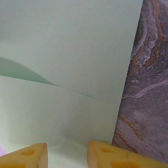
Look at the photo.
Are my fingertips within 50 mm of the layer beneath near (52, 28)? Yes or no?

no

